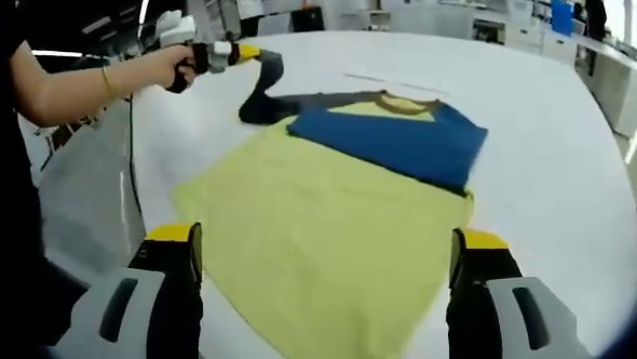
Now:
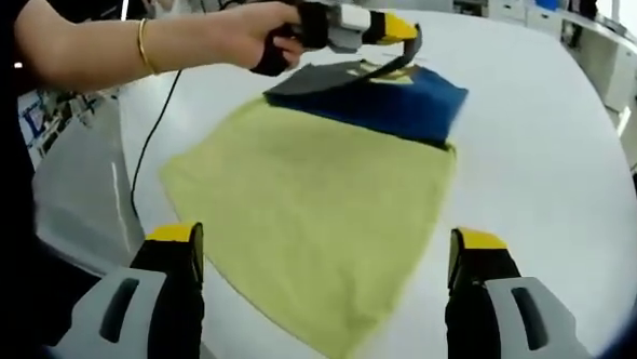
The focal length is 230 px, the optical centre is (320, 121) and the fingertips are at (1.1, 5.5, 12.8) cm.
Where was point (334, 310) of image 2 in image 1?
[344, 349]
